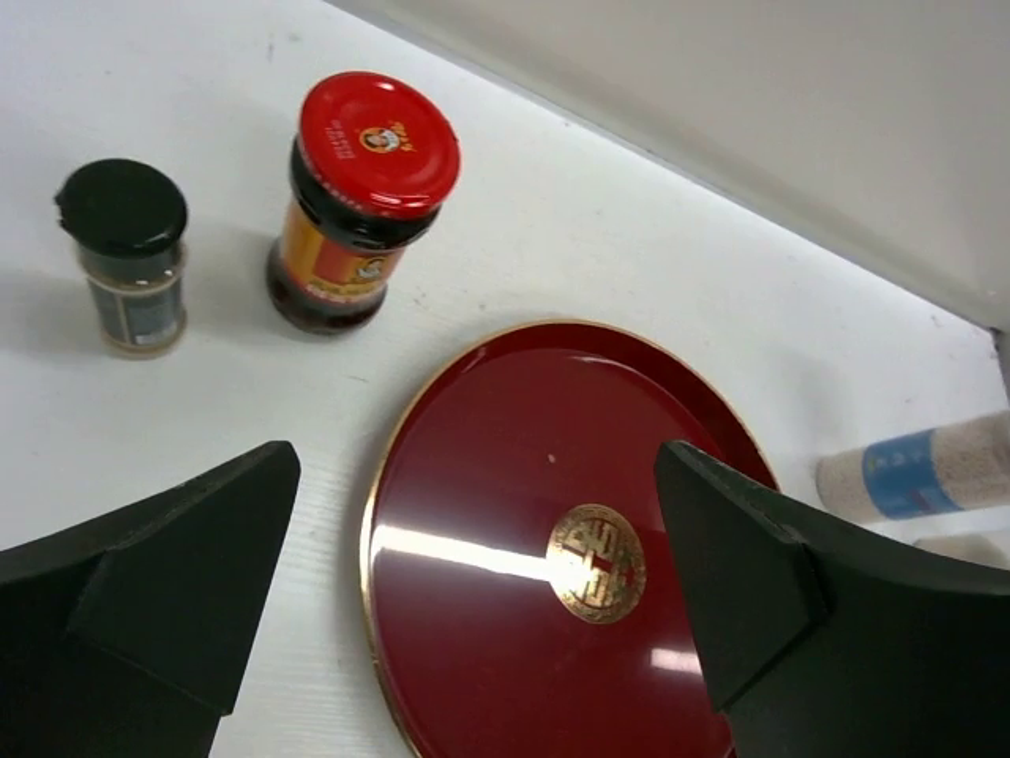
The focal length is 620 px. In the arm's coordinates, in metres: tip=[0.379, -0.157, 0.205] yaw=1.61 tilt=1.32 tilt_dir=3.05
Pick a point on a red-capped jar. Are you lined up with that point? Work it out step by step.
Red-capped jar: at (351, 206)
Going straight down, the gripper lands at: (313, 558)
Gap right in the image ~ -0.024 m (as if seen from straight overhead; perspective puts the point's pixel right of the landing spot)
Gap up in the image ~ 0.114 m
Image right, in the arm's axes = (cos(yaw), sin(yaw)) = (cos(1.61), sin(1.61)) = (-0.039, 0.999)
Image up, in the arm's axes = (-sin(yaw), cos(yaw)) = (-0.999, -0.039)
Move = gap right * image right + gap up * image up = -0.024 * (-0.039, 0.999) + 0.114 * (-0.999, -0.039) = (-0.113, -0.028) m
New position = tip + move = (0.379, -0.157) + (-0.113, -0.028) = (0.266, -0.185) m
Length of the move = sqrt((-0.113)**2 + (-0.028)**2) = 0.116 m
Lined up (within 0.02 m)? 0.116 >= 0.02, so no
